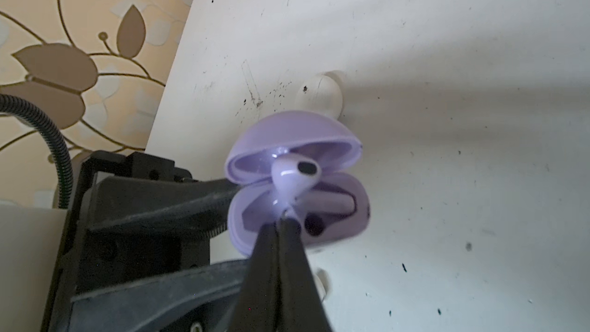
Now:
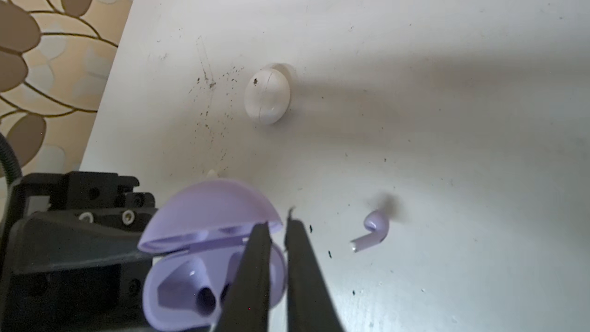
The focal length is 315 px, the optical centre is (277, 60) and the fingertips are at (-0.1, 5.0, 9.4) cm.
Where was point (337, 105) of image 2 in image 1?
[395, 102]
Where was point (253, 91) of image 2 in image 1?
[303, 98]
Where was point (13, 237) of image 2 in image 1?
[86, 202]
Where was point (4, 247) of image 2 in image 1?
[74, 218]
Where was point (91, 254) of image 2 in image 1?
[167, 203]
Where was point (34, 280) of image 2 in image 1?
[104, 246]
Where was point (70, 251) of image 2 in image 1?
[146, 203]
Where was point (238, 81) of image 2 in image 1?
[286, 96]
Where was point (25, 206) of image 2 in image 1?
[94, 179]
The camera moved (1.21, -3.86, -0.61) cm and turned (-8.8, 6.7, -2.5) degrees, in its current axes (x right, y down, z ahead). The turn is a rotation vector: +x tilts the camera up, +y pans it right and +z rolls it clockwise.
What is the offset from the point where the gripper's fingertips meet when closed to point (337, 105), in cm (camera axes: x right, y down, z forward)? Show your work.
Match in image 1: (395, 102)
Lens distortion: small
Without the rotation = (395, 102) rotated by (8.8, -6.7, 2.5) degrees = (353, 57)
Disparity in y = 57 − 105 = -48 px
Pixels from centre = 57 − 60 = -3 px
Depth = (focal length × move down − pixels from centre × move ahead) / disparity = (315 × (-3.86) − (-3) × (-0.61)) / (-48) = (-1215.9 − 1.83) / (-48) = -1217.73 / (-48) = 25.4 cm
Right of the camera ≈ 4.8 cm
Down from the camera ≈ 3.4 cm
Offset = (right, down, depth) − fingertips = (4.8, 3.4, 25.4) − (-0.1, 5.0, 9.4) = (4.9, -1.6, 16.0) cm
Between the fingers? no
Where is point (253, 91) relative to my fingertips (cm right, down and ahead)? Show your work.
Match in image 1: (303, 98)
Lens distortion: small
Without the rotation = (303, 98) rotated by (8.8, -6.7, 2.5) degrees = (265, 50)
Disparity in y = 50 − 91 = -41 px
Pixels from centre = 50 − 60 = -10 px
Depth = (focal length × move down − pixels from centre × move ahead) / disparity = (315 × (-3.86) − (-10) × (-0.61)) / (-41) = (-1215.9 − 6.1) / (-41) = -1222 / (-41) = 29.8 cm
Right of the camera ≈ -2.3 cm
Down from the camera ≈ 2.8 cm
Offset = (right, down, depth) − fingertips = (-2.3, 2.8, 29.8) − (-0.1, 5.0, 9.4) = (-2.2, -2.2, 20.4) cm
Between the fingers? no
